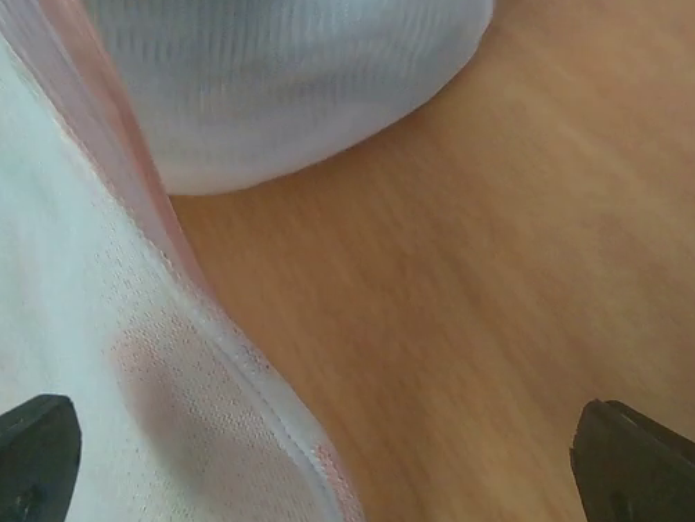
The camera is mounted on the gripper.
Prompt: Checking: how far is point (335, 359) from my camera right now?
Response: I'd say 13.6 cm.

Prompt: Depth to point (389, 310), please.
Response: Somewhere near 13.6 cm.

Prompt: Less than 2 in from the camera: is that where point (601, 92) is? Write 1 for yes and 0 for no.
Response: 0

